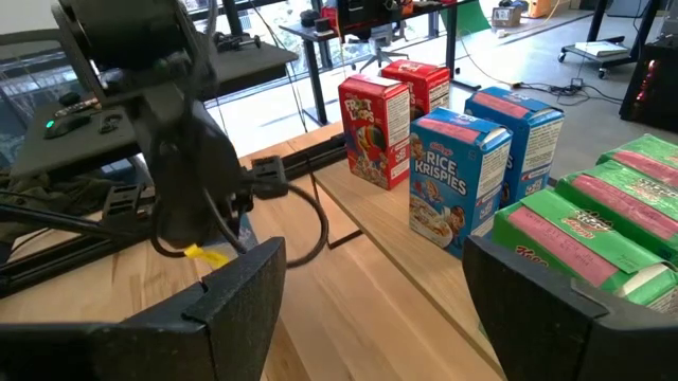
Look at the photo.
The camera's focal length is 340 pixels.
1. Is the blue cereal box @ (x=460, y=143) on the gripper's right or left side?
right
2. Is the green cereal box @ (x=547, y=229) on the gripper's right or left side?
right
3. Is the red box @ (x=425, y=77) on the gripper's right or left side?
right
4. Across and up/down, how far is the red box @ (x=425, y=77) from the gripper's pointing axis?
right by 7.8 cm, up by 3.9 cm
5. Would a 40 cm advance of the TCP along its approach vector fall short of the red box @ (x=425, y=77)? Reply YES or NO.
NO
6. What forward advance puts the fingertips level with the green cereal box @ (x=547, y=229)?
6.1 cm
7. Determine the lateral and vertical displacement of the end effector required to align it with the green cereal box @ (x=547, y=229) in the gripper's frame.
right by 9.2 cm, down by 2.4 cm
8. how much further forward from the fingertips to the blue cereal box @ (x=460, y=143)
16.4 cm
